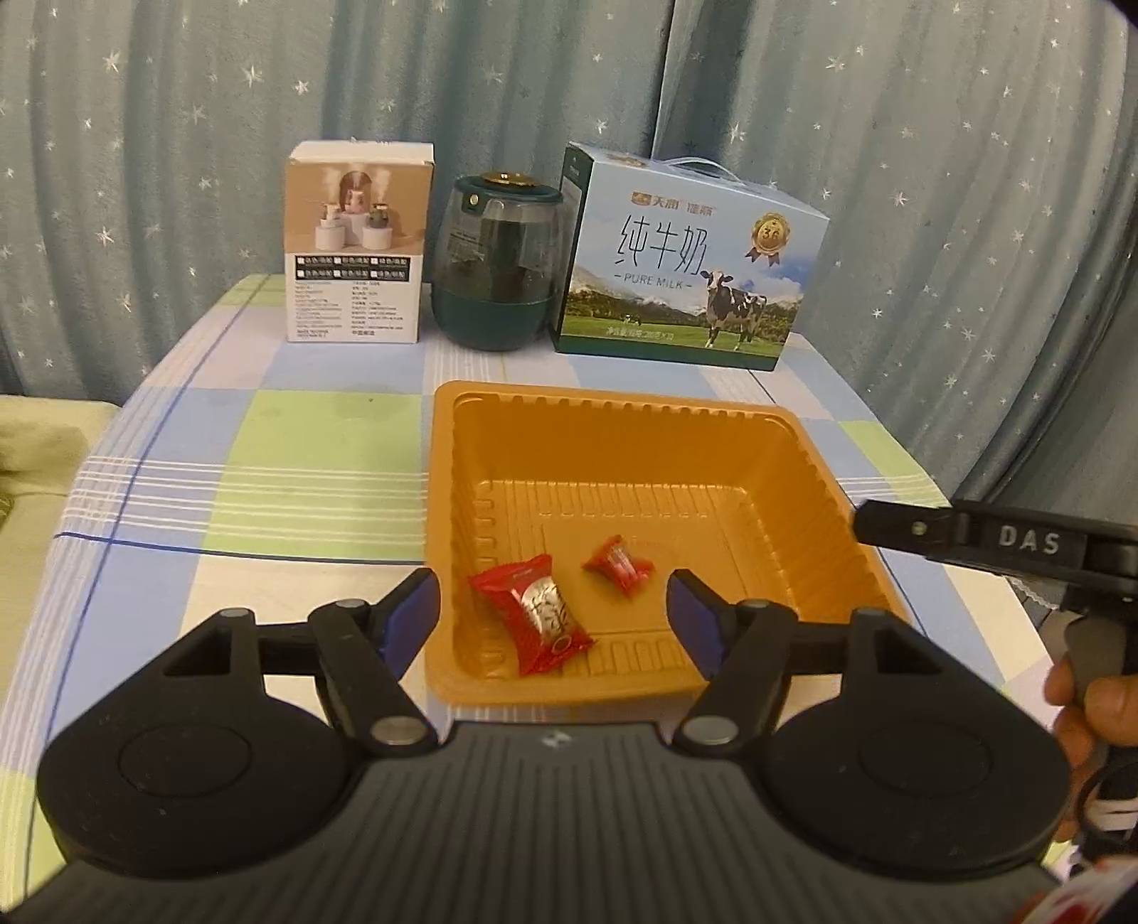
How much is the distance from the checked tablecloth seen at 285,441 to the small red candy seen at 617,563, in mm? Around 259 millimetres, point to point.
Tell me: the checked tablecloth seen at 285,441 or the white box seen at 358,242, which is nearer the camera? Looks like the checked tablecloth.
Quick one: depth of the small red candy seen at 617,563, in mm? It's roughly 314 millimetres from the lens.
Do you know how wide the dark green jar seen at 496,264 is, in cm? About 10.0 centimetres, judging by the image.
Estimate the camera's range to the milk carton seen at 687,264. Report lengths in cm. Close to 50.0 centimetres.
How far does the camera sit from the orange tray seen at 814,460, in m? The depth is 0.353 metres.
